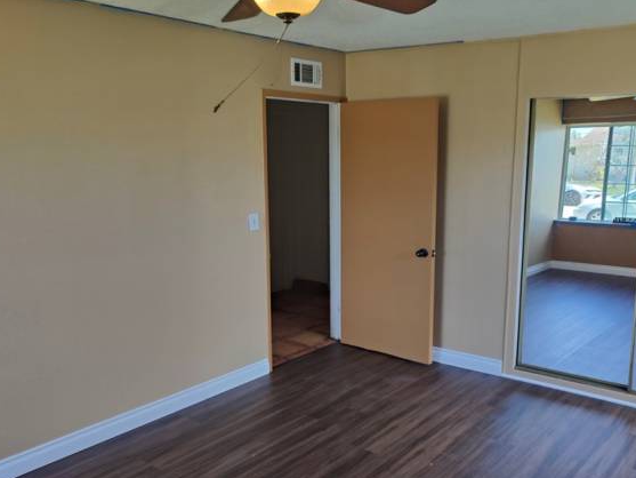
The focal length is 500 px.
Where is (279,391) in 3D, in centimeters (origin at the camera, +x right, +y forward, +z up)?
(-27, 361, -108)

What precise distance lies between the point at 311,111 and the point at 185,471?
4114 mm

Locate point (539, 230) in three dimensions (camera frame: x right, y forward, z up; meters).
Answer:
(1.87, 4.16, 0.07)

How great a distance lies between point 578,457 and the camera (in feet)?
8.97

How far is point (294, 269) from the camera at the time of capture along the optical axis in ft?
20.3

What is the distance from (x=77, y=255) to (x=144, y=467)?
119 cm

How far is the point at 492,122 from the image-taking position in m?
3.54

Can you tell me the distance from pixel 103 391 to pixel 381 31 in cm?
279

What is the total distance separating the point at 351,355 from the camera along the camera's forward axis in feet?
14.0

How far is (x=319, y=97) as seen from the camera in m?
4.01

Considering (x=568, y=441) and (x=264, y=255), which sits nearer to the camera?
(x=568, y=441)

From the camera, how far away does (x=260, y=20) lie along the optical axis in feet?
9.64

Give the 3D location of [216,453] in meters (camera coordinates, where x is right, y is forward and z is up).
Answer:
(-0.57, 2.89, -1.21)

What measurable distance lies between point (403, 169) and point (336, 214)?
78 cm

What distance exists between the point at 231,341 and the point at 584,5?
299 cm

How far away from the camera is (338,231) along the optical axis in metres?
4.37

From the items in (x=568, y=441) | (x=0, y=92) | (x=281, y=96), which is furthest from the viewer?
(x=281, y=96)

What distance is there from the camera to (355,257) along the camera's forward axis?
14.0 ft

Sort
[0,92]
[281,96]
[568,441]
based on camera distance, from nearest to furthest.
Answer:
[0,92], [568,441], [281,96]

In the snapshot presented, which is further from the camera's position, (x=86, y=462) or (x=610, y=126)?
(x=610, y=126)

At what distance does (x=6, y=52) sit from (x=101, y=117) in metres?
0.51

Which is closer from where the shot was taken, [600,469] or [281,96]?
[600,469]

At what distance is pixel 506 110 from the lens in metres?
3.47
